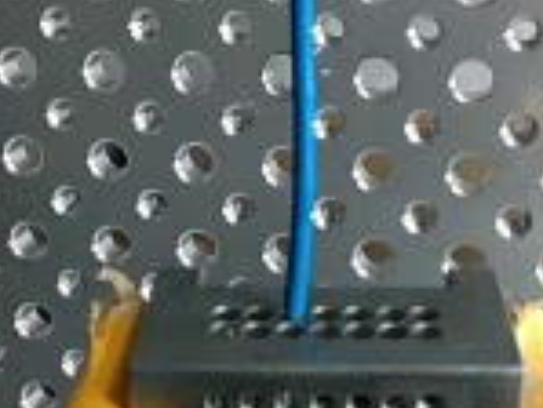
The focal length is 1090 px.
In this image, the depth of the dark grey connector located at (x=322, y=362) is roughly 11.3 cm.
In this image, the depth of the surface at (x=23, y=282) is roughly 25.9 cm.
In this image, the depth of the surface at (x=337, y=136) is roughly 23.6 cm.
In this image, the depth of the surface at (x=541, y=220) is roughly 23.2 cm.
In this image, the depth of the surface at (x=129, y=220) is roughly 25.0 cm.
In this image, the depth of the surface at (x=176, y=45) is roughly 23.7 cm.
